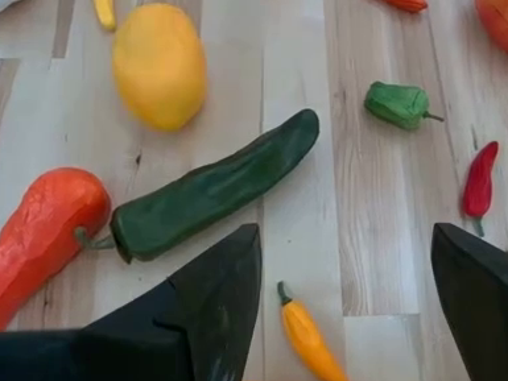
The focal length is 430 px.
Would sliding the cucumber leftward in the image start closing the horizontal gap to the orange chili at (x=312, y=339)? No.
Suppose someone mistakenly exchanged the positions of the cucumber and the orange chili at (x=312, y=339). Would the orange chili at (x=312, y=339) end up on the right or left of the cucumber from this camera's view? Left.
